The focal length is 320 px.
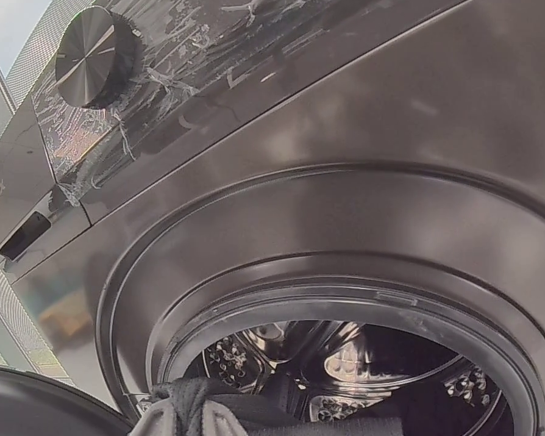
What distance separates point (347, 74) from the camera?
0.136 m

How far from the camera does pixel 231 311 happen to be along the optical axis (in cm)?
20.3

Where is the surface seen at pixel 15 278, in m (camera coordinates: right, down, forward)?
(-0.281, 0.067, 0.272)

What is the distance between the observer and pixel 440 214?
0.501 feet

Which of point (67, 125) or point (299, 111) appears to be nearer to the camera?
point (299, 111)

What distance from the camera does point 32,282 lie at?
10.34 inches

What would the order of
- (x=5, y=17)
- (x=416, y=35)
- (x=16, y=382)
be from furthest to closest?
1. (x=5, y=17)
2. (x=16, y=382)
3. (x=416, y=35)

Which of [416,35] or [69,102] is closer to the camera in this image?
[416,35]

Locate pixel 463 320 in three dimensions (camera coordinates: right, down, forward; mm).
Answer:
(107, 53, 164)

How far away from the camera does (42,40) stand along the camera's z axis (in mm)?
907

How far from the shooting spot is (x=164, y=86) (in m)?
0.150

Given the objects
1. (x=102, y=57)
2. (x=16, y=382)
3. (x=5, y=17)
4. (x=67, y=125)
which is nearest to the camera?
(x=102, y=57)

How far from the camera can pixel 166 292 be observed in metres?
0.221

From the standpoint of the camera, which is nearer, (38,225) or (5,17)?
(38,225)

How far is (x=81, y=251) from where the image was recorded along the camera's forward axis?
21.9cm

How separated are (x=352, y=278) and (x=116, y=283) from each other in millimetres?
174

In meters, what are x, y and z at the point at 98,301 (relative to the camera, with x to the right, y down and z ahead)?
(-0.147, 0.073, 0.238)

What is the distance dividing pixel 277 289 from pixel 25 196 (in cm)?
21.4

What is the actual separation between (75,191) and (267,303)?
0.152 m

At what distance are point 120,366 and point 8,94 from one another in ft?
4.673

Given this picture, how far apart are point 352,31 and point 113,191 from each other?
16.3cm

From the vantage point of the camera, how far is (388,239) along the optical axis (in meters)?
0.166

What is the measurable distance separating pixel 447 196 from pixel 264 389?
527 mm
